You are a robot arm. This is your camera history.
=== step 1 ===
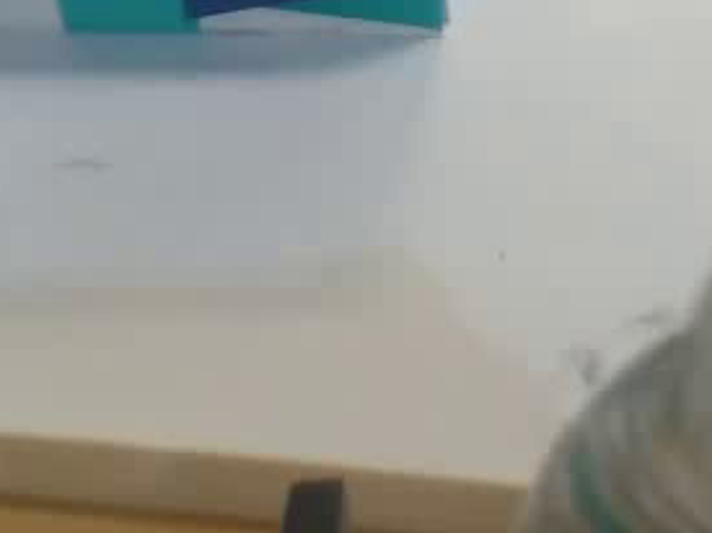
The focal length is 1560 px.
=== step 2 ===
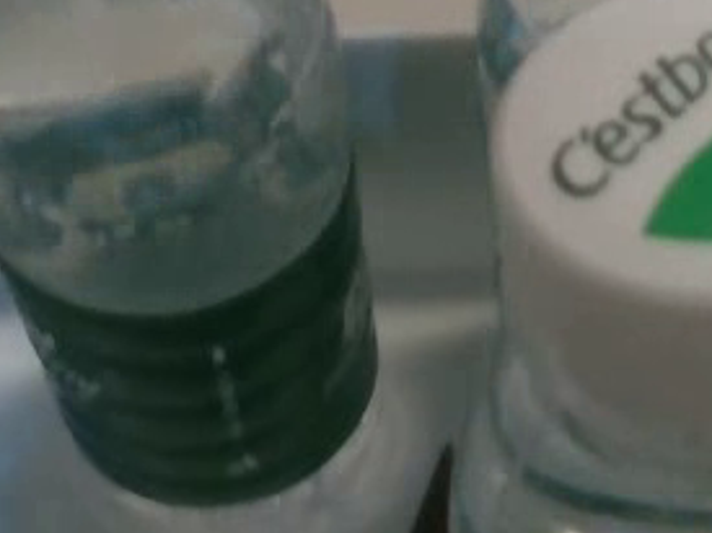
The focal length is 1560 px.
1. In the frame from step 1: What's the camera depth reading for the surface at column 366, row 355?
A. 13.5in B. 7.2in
A
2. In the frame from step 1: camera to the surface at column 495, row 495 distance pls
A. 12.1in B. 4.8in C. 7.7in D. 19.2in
A
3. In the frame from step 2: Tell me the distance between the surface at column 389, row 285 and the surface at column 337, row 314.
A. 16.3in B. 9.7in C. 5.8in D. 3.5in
D
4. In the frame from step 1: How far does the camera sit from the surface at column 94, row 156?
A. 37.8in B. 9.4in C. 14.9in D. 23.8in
C
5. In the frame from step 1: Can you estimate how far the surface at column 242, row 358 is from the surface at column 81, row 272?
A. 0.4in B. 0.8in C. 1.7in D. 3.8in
C
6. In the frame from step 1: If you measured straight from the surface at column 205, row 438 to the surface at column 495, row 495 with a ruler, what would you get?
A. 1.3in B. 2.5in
B
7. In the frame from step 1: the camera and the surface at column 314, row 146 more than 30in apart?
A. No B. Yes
A
